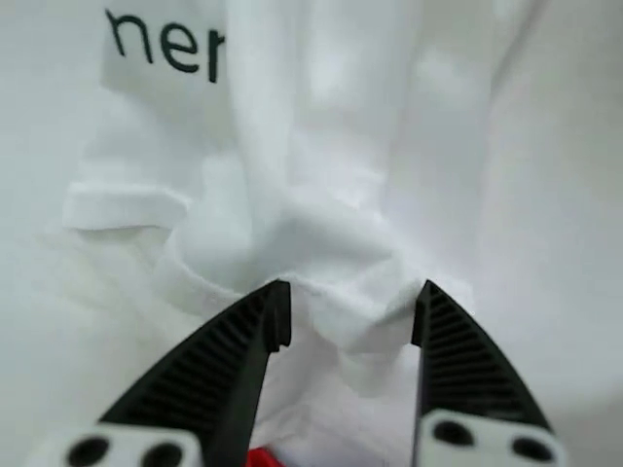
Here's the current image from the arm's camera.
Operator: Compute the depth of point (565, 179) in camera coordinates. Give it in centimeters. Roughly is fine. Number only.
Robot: 13
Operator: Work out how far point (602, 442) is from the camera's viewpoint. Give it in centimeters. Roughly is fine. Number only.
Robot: 16
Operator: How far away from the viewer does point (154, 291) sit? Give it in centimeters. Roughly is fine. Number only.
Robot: 18
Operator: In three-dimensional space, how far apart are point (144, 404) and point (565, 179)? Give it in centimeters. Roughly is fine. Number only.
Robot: 13
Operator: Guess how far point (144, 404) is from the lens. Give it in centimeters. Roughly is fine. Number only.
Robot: 8
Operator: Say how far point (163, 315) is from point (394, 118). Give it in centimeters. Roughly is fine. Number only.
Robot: 12
